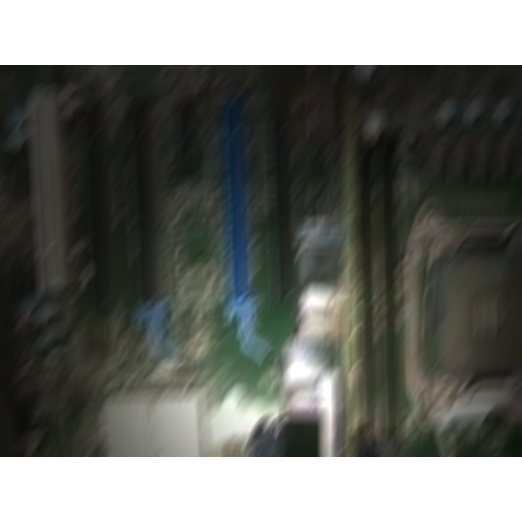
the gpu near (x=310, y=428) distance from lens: 0.132 metres
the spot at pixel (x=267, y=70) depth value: 0.280 metres
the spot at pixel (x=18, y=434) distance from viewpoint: 0.285 metres
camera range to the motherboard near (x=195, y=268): 0.285 metres
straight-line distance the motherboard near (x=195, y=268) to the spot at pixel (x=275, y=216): 0.044 metres
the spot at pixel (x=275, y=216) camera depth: 0.281 metres
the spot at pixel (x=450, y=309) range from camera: 0.286 metres
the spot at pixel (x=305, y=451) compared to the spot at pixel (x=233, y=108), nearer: The spot at pixel (x=305, y=451)
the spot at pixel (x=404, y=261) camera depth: 0.285 metres
